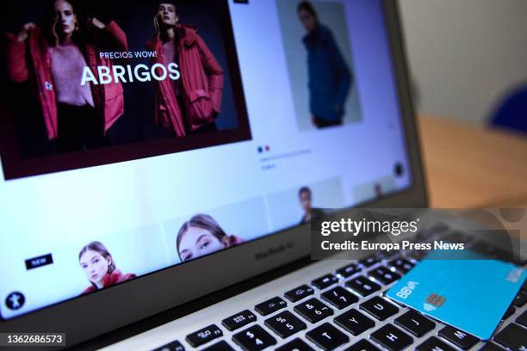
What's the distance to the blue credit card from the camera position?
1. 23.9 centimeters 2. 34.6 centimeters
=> 1. 23.9 centimeters
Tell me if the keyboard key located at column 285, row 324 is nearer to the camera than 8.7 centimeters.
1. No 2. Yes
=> 1. No
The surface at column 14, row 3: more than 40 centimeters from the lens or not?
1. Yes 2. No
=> 2. No
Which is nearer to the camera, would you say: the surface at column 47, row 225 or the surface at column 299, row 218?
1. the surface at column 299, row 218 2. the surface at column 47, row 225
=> 2. the surface at column 47, row 225
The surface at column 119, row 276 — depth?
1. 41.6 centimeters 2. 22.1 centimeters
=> 2. 22.1 centimeters
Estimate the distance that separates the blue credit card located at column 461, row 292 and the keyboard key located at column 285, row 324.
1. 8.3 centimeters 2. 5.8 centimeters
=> 1. 8.3 centimeters
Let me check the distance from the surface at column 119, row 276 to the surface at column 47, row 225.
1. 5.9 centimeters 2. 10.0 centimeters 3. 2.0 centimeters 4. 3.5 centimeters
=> 4. 3.5 centimeters
